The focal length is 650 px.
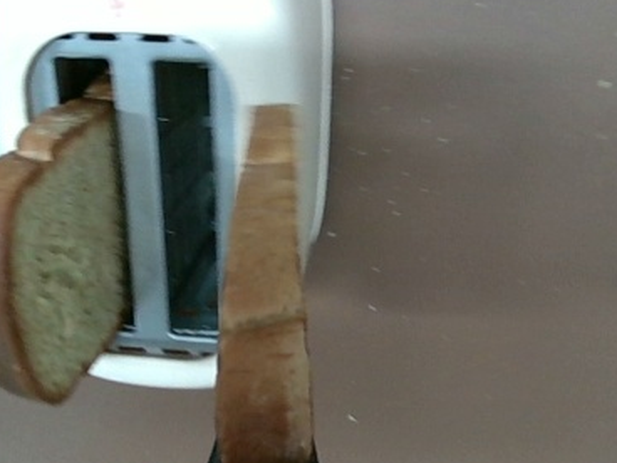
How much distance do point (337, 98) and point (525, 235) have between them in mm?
158

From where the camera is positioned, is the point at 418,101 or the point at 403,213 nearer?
the point at 418,101

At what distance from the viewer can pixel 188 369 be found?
313 mm

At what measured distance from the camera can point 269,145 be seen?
0.618 feet

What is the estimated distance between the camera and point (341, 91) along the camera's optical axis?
1.351 feet

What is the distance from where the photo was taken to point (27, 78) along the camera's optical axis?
0.261 metres

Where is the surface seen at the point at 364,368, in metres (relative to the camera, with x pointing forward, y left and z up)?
(0.495, -0.042, -0.102)

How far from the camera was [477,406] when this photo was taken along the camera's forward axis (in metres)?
0.499

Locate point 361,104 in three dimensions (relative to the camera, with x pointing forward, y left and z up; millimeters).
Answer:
(415, -34, 82)

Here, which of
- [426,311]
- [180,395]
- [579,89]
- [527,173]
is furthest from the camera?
[180,395]

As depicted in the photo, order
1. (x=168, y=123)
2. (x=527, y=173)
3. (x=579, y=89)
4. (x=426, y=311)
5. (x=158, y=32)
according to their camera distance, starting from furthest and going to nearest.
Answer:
(x=426, y=311), (x=527, y=173), (x=579, y=89), (x=168, y=123), (x=158, y=32)

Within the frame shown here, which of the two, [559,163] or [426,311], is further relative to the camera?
[426,311]

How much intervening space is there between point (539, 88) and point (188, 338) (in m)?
0.259

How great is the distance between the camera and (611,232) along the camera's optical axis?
17.02 inches

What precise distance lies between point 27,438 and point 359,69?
16.44 inches

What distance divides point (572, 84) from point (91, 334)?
1.024 feet

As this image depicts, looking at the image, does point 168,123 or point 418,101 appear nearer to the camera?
point 168,123

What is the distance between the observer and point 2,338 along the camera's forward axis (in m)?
0.224

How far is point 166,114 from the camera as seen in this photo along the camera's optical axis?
0.269m

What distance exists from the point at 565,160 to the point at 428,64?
0.358ft

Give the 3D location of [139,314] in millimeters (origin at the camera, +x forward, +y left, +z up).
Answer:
(307, 79, -39)

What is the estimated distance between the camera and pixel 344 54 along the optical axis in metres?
0.402

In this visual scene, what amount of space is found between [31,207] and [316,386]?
32.7 cm
